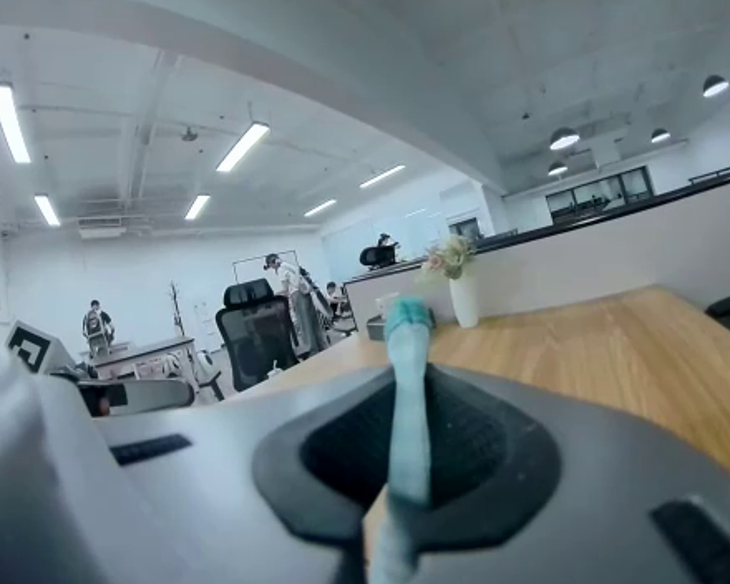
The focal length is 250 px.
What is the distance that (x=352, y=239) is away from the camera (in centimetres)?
577.9

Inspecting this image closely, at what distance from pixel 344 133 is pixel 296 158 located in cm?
108.4

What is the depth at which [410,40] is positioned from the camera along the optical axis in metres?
1.874

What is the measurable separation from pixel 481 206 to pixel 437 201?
3.342 feet

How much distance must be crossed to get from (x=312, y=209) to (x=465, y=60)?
4.730 m

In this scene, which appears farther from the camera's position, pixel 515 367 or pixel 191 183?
pixel 191 183

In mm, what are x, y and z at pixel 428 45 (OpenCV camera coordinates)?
(635, -2843, 1945)

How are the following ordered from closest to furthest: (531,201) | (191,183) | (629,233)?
(629,233) < (191,183) < (531,201)

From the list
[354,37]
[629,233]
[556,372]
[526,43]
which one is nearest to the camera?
[556,372]

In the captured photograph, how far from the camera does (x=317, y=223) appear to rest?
20.575 ft

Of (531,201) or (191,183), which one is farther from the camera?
(531,201)

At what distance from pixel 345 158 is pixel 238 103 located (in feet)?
7.886

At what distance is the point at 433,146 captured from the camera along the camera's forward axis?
7.642ft

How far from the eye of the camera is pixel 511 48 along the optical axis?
6.067 ft

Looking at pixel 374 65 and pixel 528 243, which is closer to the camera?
pixel 528 243

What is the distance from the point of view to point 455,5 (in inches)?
52.96

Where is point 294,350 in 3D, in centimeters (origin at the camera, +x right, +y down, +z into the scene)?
(-47.8, 40.4, 172.8)

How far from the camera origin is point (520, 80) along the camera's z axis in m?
2.451

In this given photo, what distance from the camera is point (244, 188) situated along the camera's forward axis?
4.921 meters

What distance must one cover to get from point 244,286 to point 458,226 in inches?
175.91

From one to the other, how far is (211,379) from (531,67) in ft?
16.282

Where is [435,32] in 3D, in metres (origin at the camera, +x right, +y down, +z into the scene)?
(0.662, -2.831, 1.734)

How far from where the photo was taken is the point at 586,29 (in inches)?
47.29
